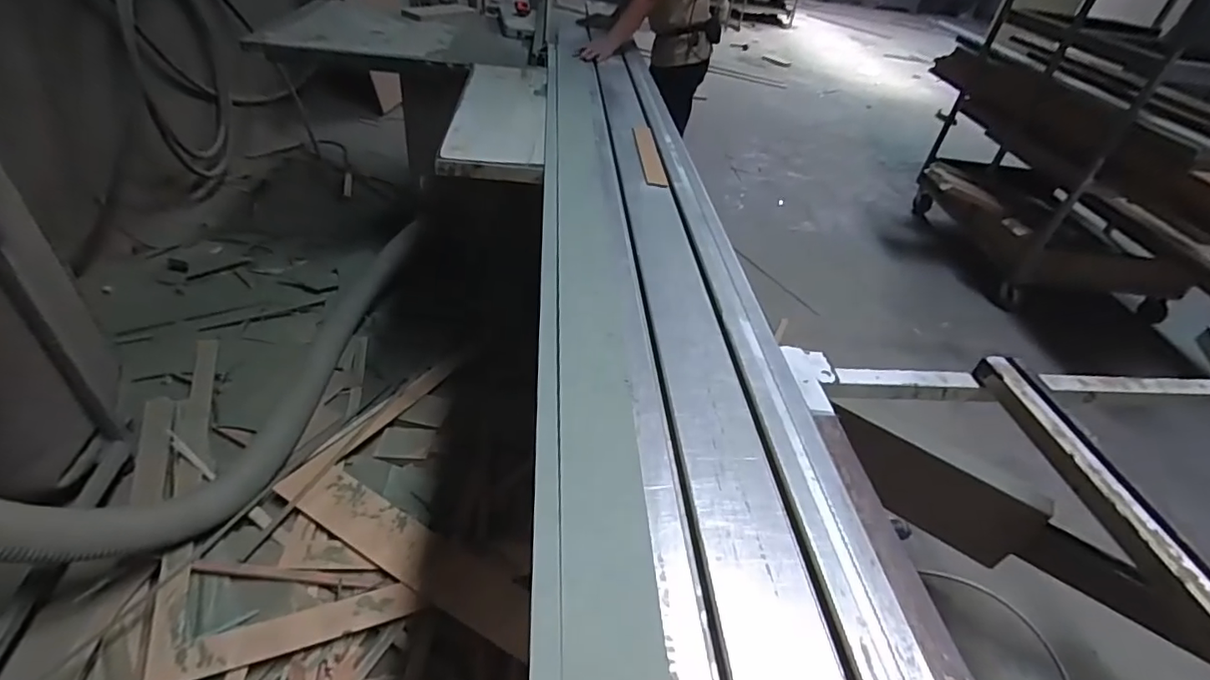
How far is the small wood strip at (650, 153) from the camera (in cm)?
148.4
